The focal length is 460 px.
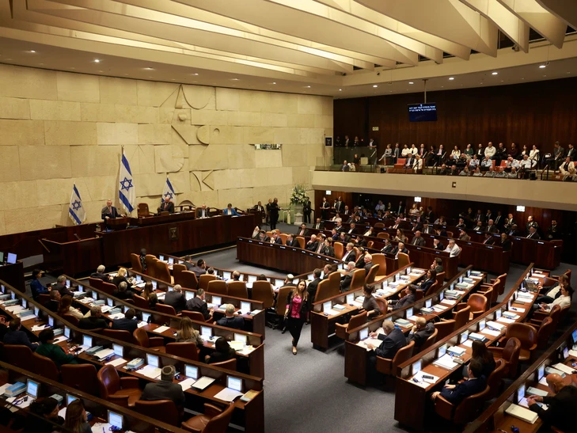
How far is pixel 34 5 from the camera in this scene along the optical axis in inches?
340

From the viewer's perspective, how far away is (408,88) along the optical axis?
1906 centimetres

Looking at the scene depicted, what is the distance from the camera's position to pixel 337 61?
14.2m

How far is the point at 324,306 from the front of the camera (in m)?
8.55

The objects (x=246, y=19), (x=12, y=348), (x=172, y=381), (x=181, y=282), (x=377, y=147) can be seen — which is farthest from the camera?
(x=377, y=147)

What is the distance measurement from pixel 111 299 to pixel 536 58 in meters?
12.6

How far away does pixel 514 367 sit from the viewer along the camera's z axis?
665 centimetres

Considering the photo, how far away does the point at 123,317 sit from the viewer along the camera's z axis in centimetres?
818

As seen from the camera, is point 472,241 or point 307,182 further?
point 307,182

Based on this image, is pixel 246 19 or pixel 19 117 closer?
pixel 246 19

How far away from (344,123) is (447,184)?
8216mm

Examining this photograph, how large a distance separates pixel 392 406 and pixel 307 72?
13.2 m

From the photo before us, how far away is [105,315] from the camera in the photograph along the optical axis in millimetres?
8141

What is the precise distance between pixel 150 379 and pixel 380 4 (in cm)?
652

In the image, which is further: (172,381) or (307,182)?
(307,182)

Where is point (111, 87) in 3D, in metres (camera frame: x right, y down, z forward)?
(-6.03, -4.39, 15.71)

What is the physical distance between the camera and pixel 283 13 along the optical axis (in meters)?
9.25

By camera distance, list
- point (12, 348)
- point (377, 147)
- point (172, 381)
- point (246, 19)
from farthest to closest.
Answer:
point (377, 147), point (246, 19), point (12, 348), point (172, 381)

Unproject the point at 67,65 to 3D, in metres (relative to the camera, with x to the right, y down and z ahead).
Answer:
(-6.56, -4.49, 13.73)

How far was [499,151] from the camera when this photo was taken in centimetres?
1707

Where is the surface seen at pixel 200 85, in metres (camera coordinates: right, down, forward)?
(-3.43, -5.13, 18.00)

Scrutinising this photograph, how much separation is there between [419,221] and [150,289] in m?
10.3

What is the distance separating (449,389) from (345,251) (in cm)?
760
